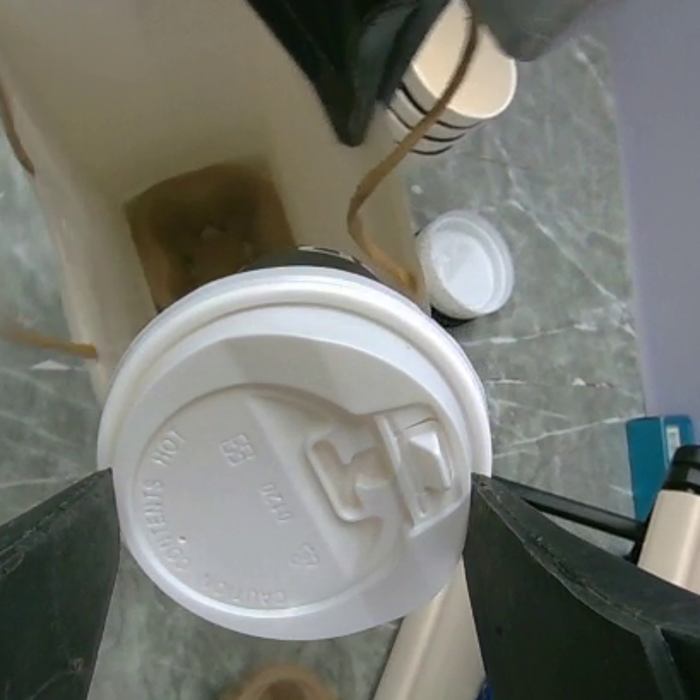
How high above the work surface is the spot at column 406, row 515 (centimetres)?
38.3 centimetres
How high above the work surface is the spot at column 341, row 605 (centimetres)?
36.9 centimetres
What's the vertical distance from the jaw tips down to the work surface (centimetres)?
36.5 centimetres
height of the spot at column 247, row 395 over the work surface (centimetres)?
37.8 centimetres
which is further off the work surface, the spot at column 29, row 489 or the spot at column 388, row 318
the spot at column 388, row 318
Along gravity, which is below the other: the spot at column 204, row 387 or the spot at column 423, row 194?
the spot at column 423, row 194
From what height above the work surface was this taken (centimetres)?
50.5 centimetres
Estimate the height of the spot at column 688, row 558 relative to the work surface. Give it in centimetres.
23.6 centimetres
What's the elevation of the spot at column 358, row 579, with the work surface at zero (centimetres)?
37.2 centimetres
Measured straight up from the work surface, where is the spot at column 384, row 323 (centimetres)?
39.1 centimetres
